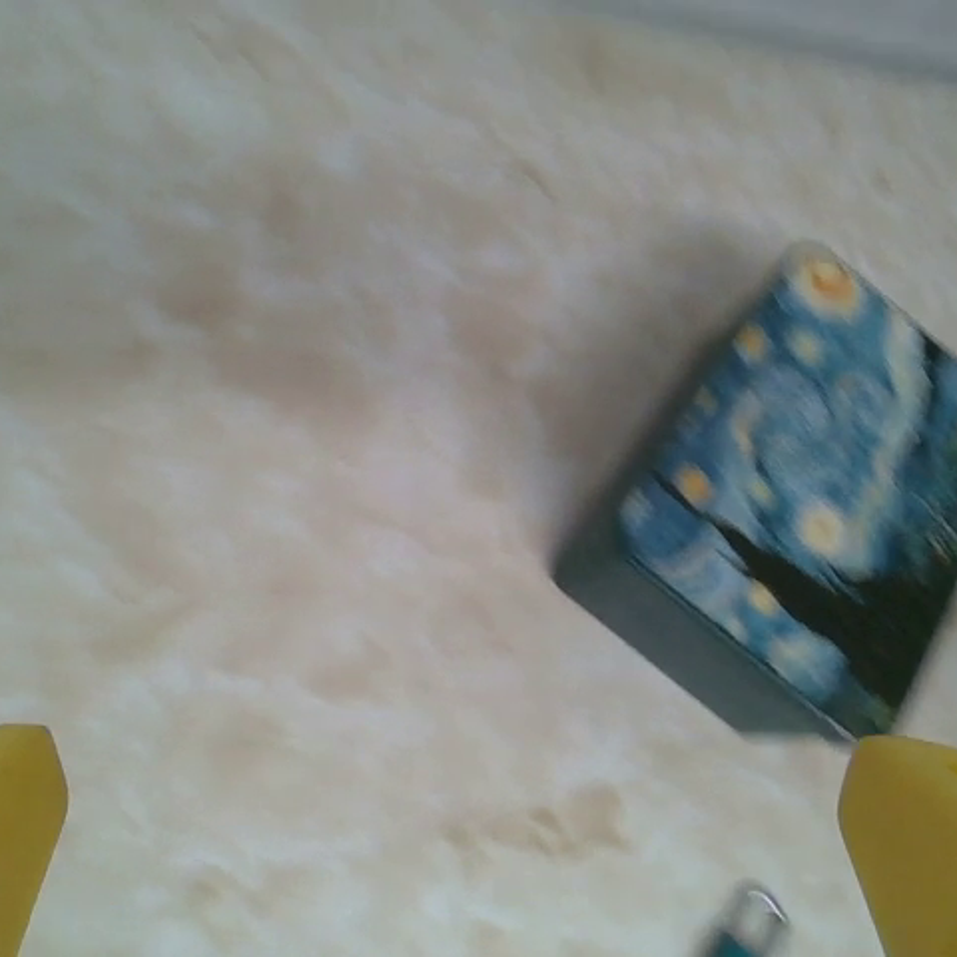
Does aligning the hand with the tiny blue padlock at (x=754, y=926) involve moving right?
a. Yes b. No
a
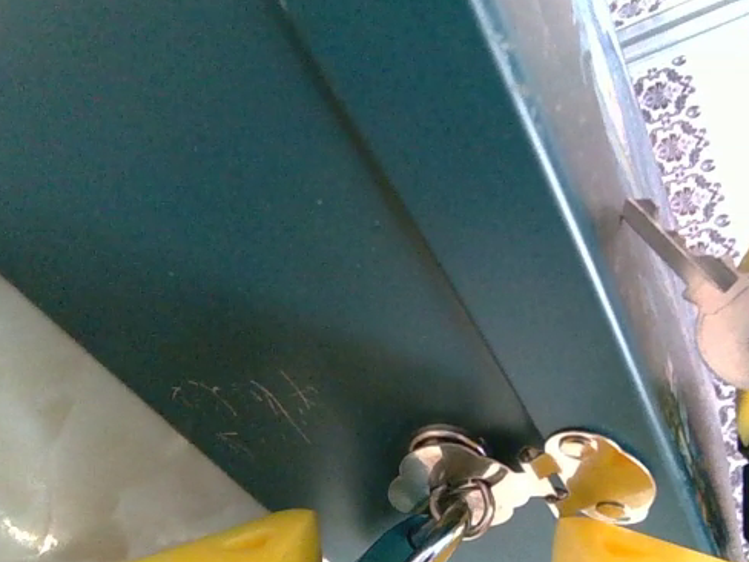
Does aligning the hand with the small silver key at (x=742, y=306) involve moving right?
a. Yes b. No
a
